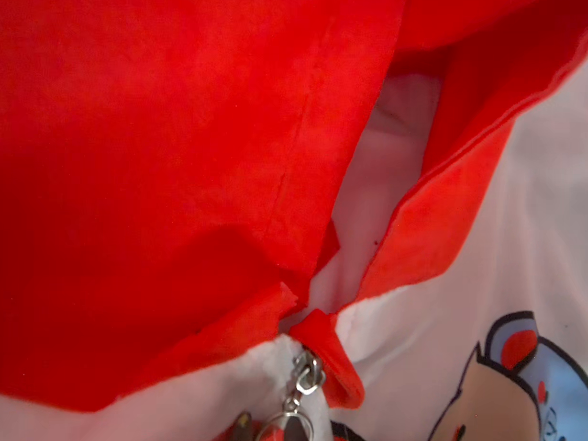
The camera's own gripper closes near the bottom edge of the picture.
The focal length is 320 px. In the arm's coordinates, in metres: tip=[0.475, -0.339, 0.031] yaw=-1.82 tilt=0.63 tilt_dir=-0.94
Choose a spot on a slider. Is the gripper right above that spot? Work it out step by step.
Slider: pixel (308, 379)
Going straight down, the gripper lands at: (255, 423)
Error right in the picture ≈ 0.019 m
Error up in the picture ≈ 0.011 m
Picture right, in the arm's axes = (cos(yaw), sin(yaw)) = (cos(-1.82), sin(-1.82)) = (-0.247, -0.969)
Picture up, in the arm's axes = (-sin(yaw), cos(yaw)) = (0.969, -0.247)
Move = error right · picture right + error up · picture up = 0.019 · (-0.247, -0.969) + 0.011 · (0.969, -0.247) = (0.006, -0.021) m
Goal = tip + move = (0.475, -0.339) + (0.006, -0.021) = (0.481, -0.360) m
Length of the move = √(0.006² + (-0.021)²) = 0.022 m
Lined up (within 0.02 m)? 0.022 ≥ 0.02, so no
